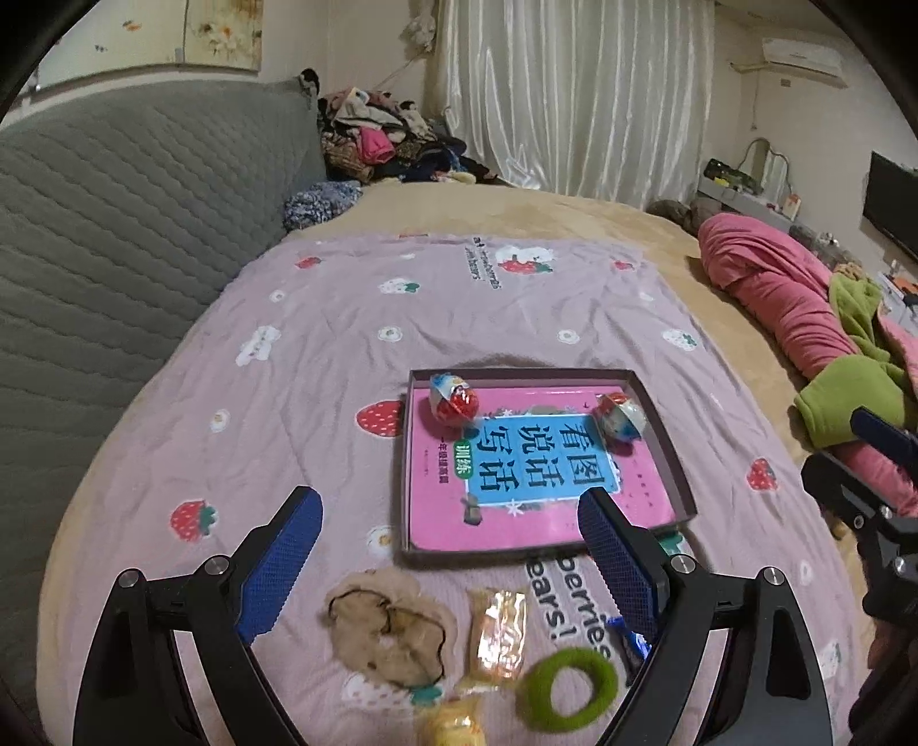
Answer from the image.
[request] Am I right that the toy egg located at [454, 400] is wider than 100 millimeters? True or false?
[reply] false
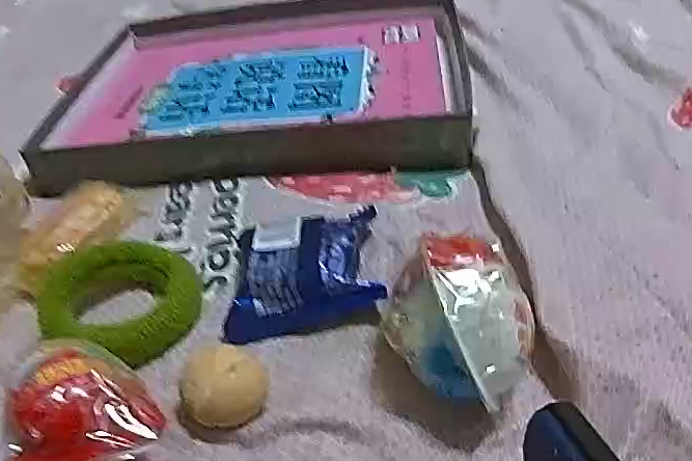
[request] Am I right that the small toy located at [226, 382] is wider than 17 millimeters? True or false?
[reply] true
